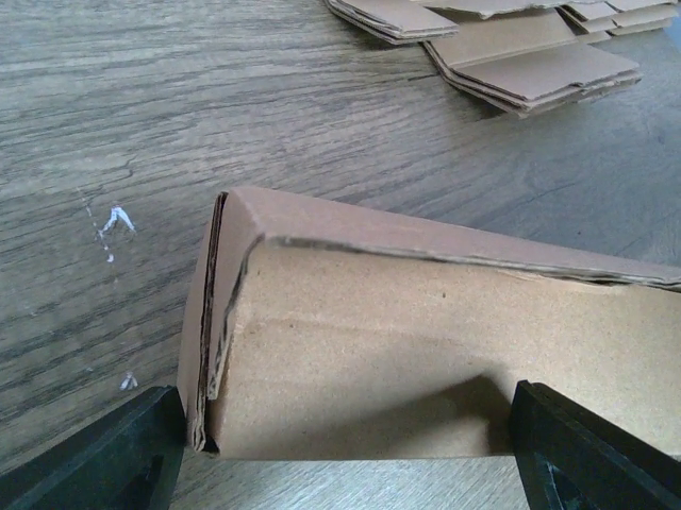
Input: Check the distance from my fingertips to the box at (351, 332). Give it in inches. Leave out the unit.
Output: 1.0
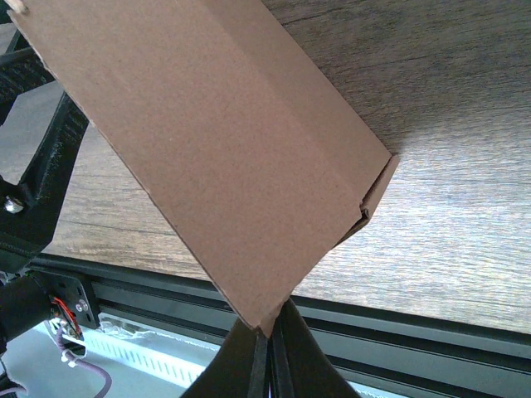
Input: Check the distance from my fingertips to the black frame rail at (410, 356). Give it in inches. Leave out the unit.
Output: 6.2
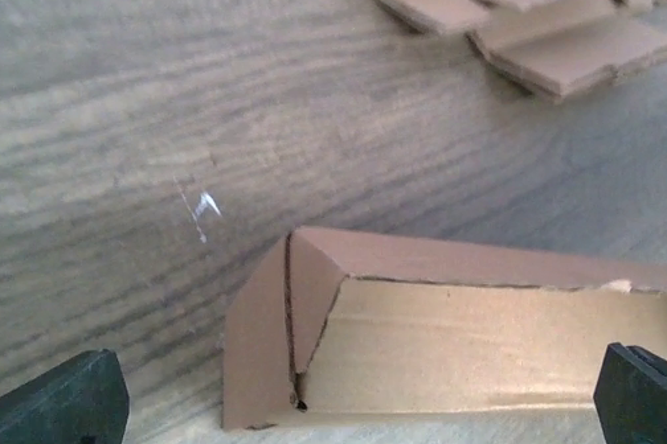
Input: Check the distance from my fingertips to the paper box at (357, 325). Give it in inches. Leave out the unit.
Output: 2.1
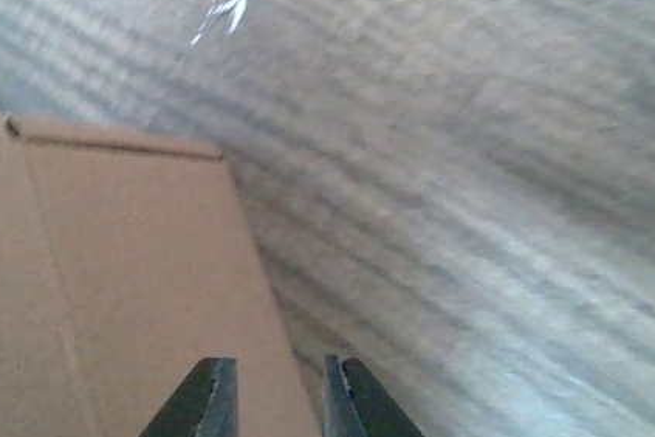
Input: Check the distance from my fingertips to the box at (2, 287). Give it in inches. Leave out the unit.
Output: 2.1
